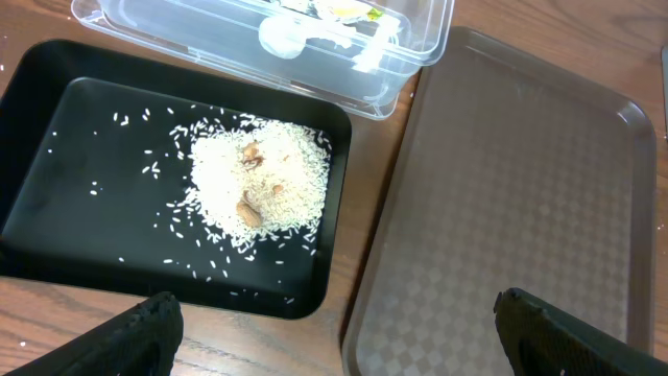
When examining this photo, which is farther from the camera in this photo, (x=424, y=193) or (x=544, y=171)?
(x=544, y=171)

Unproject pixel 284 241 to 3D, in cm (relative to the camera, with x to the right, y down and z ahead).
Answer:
(-4.7, 4.8, 30.7)

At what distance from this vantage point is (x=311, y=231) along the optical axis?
12.35 inches

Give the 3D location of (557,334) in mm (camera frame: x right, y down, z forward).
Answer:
(44, 29, 67)

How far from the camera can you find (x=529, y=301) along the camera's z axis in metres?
0.080

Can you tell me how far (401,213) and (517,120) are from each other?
7.36 inches

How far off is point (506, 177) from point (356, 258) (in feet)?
0.628

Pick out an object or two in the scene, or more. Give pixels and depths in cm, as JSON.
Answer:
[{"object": "rice", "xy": [261, 188], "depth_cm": 31.0}]

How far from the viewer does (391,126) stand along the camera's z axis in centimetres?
36.0

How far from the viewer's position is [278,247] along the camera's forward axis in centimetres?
30.4

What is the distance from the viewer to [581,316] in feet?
1.125

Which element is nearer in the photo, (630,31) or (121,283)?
(121,283)

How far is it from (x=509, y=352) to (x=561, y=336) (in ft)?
0.075

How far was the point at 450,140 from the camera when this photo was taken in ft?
1.206

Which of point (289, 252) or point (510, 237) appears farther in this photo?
point (510, 237)

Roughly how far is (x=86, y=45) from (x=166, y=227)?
0.167m

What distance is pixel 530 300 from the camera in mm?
80

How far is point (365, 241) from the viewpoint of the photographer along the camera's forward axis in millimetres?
325
